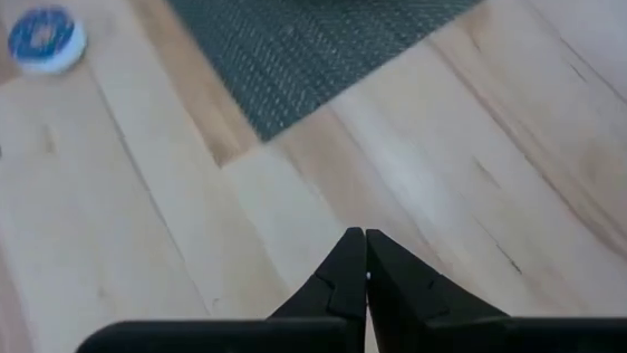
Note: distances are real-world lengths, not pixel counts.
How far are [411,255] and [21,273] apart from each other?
245 mm

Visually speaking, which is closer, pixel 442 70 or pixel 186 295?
pixel 186 295

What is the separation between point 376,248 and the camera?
0.292 ft

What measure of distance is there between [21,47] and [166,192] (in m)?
0.15

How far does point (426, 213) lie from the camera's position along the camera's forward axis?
20.2 centimetres

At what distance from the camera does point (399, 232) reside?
7.92 inches

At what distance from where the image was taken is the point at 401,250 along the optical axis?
0.287 feet

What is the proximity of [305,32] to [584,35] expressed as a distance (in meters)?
0.18

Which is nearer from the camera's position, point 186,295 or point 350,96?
point 186,295

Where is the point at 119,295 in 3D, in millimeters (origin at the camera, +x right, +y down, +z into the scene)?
(-111, 68, 210)

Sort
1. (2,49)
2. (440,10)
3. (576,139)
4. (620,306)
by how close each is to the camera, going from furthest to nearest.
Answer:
(2,49), (440,10), (576,139), (620,306)

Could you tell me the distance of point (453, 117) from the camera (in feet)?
0.71

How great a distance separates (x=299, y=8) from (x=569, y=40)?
0.18m

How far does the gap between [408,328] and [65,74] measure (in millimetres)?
296

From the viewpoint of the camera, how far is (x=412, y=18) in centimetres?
24.2

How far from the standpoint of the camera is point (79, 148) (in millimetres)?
244

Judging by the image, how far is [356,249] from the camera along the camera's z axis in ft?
0.29

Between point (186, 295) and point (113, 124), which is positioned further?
point (113, 124)

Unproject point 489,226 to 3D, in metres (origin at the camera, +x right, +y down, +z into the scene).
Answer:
(0.098, 0.028, 0.196)

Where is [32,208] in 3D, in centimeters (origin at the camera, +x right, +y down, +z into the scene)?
(-17.7, 2.0, 23.4)

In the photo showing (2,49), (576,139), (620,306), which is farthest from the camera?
(2,49)

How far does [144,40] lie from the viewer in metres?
0.26

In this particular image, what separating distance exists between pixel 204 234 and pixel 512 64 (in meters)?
0.22
